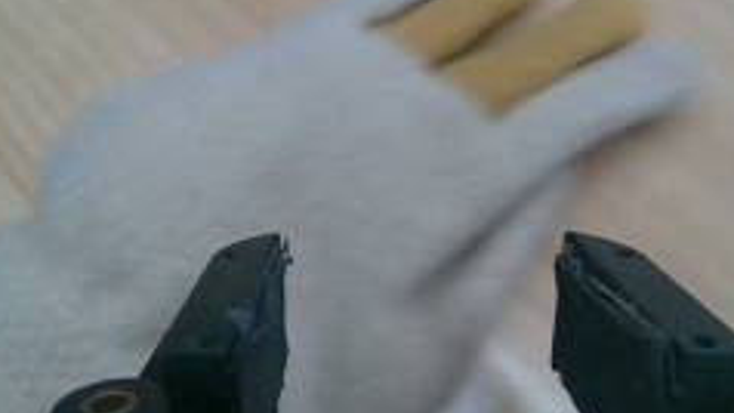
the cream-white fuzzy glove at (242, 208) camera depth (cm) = 12.7
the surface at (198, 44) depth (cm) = 17.9
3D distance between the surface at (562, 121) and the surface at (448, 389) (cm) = 6.2
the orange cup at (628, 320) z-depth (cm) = No orange cup in this image
